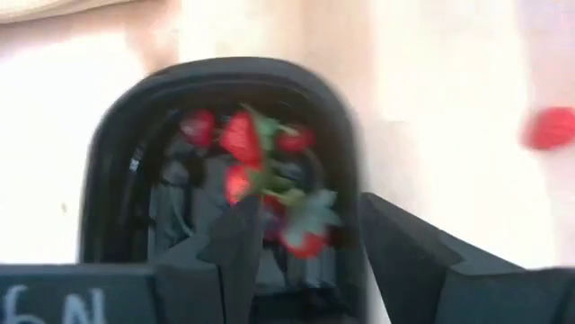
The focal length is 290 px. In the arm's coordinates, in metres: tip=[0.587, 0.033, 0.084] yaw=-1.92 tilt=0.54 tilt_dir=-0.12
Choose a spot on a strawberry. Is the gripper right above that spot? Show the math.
Strawberry: at (550, 134)
Where the gripper would land: (318, 210)
Gap right in the picture ≈ 0.140 m
Gap up in the picture ≈ 0.046 m
Picture right, in the arm's axes = (cos(yaw), sin(yaw)) = (cos(-1.92), sin(-1.92)) = (-0.342, -0.940)
Picture up, in the arm's axes = (-sin(yaw), cos(yaw)) = (0.940, -0.342)
Move = gap right · picture right + gap up · picture up = 0.140 · (-0.342, -0.940) + 0.046 · (0.940, -0.342) = (-0.005, -0.147) m
New position = tip + move = (0.587, 0.033) + (-0.005, -0.147) = (0.582, -0.114) m
Length of the move = √((-0.005)² + (-0.147)²) = 0.147 m
Lined up (within 0.02 m)? 0.147 ≥ 0.02, so no
